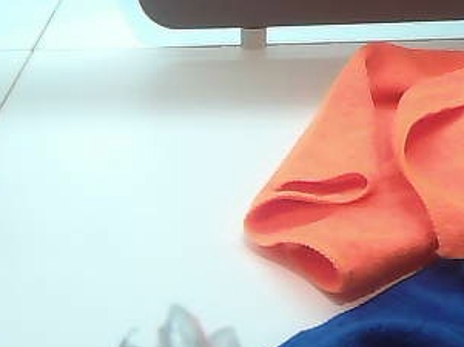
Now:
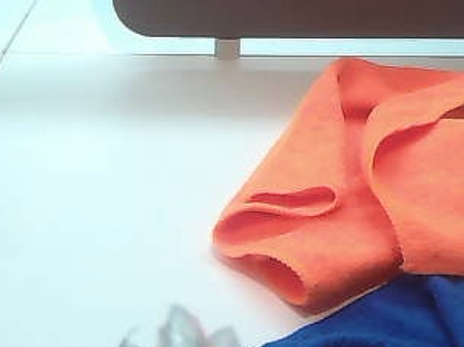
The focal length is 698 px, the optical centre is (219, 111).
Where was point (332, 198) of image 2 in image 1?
[364, 184]
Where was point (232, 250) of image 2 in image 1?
[264, 239]
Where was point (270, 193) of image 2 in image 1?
[301, 181]
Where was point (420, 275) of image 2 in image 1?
[456, 259]
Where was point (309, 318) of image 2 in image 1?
[344, 305]
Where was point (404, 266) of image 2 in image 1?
[440, 250]
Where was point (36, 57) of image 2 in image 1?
[63, 54]
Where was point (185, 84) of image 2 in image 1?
[212, 75]
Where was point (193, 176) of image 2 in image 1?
[223, 167]
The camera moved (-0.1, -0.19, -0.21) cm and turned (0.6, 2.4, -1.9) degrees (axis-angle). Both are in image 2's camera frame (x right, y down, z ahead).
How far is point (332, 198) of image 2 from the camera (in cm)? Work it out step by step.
Match in image 1: (364, 184)
Lens distortion: small
With the camera's turn undone = (364, 184) rotated by (-0.6, -2.4, 1.9) degrees = (331, 195)
Disparity in y = 195 - 198 = -3 px, too small to triangulate
Estimated depth ≈ 39.5 cm
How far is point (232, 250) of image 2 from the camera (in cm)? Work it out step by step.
Match in image 1: (264, 239)
Lens distortion: small
With the camera's turn undone = (264, 239) rotated by (-0.6, -2.4, 1.9) degrees = (230, 247)
Disparity in y = 247 - 250 = -3 px, too small to triangulate
Estimated depth ≈ 37.0 cm
